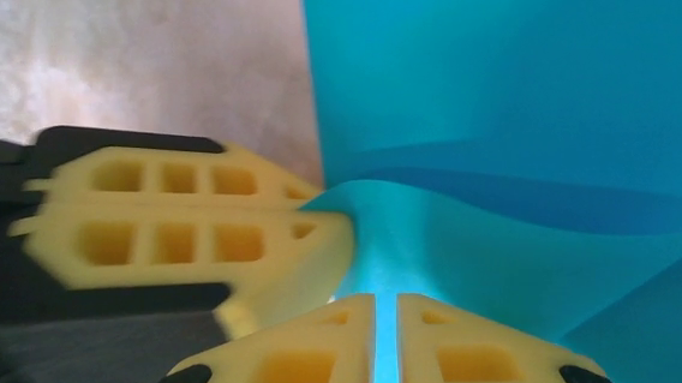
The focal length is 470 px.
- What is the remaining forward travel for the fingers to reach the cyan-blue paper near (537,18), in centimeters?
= 1.4
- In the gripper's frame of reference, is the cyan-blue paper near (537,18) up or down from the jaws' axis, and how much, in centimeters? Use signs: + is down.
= -5.5
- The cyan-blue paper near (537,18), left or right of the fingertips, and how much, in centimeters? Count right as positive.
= 2.6
